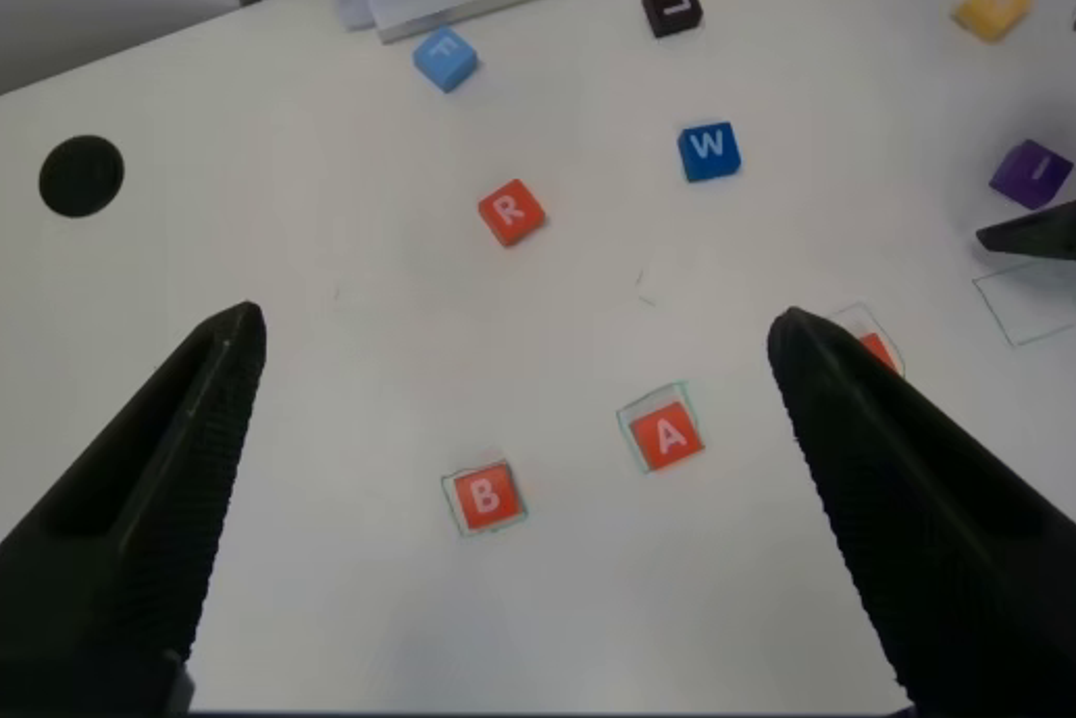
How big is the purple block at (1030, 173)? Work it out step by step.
Physical size ≈ 3.4 cm
Edges: (1006, 159), (1058, 190)
Size in the image = sqrt((1058 - 1006)^2 + (190 - 159)^2) = 61 px
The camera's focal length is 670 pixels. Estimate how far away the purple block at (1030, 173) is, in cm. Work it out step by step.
Distance = focal length * physical size / size in the image = 670 * 3.4 / 61 = 37.3 cm
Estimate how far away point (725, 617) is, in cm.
36.8
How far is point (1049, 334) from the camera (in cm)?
39.1
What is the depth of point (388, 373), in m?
0.407
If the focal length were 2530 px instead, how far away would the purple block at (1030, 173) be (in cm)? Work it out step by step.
Distance = focal length * physical size / size in the image = 2530 * 3.4 / 61 = 141.0 cm
